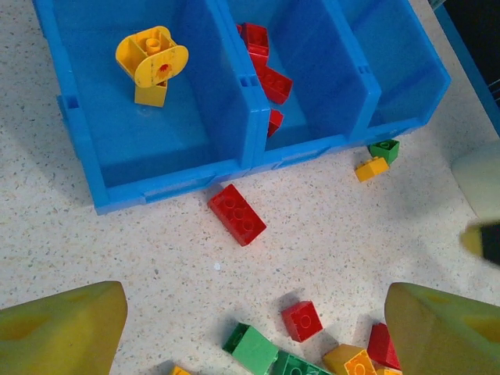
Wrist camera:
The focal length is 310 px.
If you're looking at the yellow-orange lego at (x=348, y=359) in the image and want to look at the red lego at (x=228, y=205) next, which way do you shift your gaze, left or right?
left
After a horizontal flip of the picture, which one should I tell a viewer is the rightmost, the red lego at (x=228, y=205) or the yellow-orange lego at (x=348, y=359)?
the red lego
